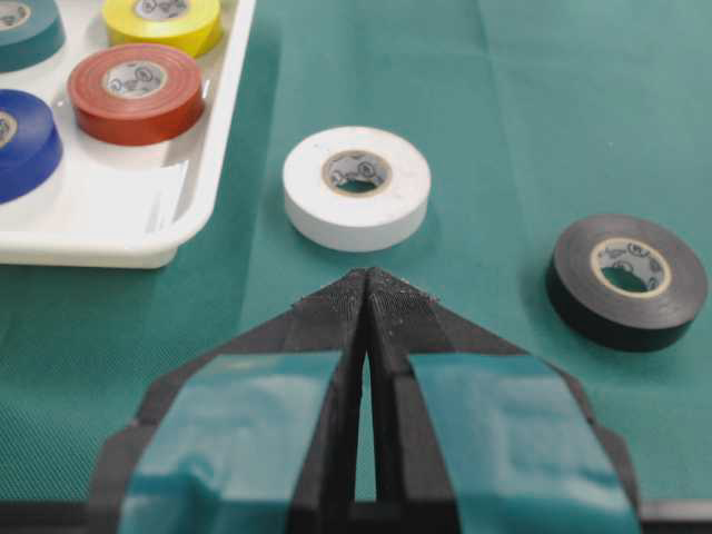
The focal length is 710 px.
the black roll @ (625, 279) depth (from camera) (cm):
31.0
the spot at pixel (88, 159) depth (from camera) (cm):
35.1
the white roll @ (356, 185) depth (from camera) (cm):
34.4
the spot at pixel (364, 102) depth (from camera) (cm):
39.0
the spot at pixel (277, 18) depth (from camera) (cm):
44.0
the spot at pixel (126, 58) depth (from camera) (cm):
36.8
